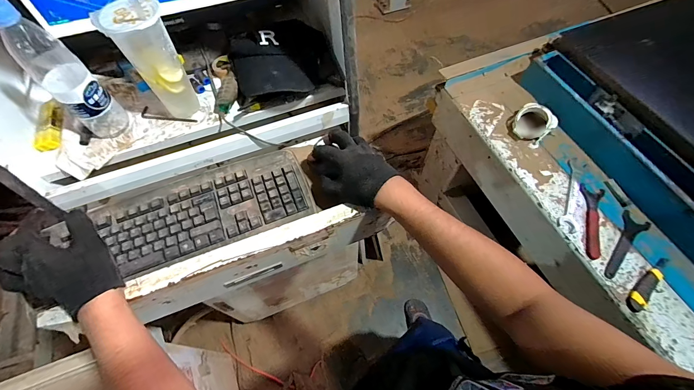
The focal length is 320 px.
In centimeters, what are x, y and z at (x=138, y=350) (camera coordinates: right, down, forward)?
(-25.4, 19.0, 38.8)

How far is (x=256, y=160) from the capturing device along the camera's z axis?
0.590m

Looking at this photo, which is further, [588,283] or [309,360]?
[309,360]

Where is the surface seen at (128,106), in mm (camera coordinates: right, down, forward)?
(-418, -170, 607)

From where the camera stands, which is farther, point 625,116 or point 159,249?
point 625,116

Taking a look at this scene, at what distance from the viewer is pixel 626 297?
2.722ft

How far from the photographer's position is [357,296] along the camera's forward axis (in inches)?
60.99

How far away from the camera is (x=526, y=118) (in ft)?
3.585

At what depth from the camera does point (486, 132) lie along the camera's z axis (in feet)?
3.688

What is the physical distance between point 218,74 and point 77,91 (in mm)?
230

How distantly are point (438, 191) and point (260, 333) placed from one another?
108.5 cm

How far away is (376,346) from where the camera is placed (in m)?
1.387

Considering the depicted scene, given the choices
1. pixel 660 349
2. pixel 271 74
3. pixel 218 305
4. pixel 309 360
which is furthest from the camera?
pixel 309 360

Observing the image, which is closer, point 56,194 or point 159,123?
point 56,194

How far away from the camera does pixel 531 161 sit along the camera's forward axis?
1.060 m

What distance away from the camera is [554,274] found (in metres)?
1.029

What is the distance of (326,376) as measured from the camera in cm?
136.3

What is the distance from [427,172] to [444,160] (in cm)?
17.9

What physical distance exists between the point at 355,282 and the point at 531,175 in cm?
93.2

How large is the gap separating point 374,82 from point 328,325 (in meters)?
1.625

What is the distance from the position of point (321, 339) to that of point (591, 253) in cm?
109.7

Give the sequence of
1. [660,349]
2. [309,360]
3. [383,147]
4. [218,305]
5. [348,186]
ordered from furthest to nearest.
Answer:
1. [383,147]
2. [309,360]
3. [218,305]
4. [660,349]
5. [348,186]

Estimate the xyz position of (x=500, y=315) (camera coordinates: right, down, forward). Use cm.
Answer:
(21.4, 16.9, 44.4)
